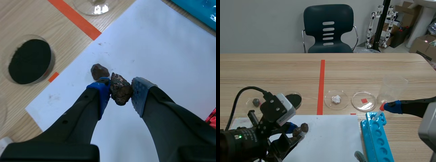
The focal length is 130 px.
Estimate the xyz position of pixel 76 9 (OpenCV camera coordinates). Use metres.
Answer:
(-0.062, -0.139, 0.246)

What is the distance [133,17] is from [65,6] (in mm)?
129

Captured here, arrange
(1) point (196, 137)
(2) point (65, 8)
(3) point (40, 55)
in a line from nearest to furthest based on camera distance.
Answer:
(1) point (196, 137) < (3) point (40, 55) < (2) point (65, 8)

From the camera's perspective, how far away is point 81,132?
0.083 meters

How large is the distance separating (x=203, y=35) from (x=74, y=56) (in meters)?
0.218

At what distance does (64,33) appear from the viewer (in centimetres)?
23.7

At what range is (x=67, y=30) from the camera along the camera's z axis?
23.8cm

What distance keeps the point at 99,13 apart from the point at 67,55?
0.315 ft

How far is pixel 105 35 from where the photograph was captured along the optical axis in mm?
230

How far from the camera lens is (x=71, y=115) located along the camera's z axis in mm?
80

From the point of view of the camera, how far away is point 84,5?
247 millimetres

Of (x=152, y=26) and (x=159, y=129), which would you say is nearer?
(x=159, y=129)

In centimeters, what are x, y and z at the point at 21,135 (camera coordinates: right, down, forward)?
(-13.6, 8.1, 20.3)

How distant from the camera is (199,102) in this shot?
0.195 metres

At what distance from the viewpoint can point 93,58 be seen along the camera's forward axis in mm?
222

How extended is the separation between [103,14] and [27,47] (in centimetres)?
14.8

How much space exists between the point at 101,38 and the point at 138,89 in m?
0.142

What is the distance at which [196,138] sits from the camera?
0.063m

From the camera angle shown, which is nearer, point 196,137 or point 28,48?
point 196,137

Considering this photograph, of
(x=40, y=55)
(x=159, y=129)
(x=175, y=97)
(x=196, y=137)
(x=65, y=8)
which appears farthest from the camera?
(x=65, y=8)

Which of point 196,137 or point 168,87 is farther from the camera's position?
point 168,87

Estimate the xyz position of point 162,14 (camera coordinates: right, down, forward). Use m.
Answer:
(0.093, -0.122, 0.231)

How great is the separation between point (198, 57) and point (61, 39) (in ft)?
0.760
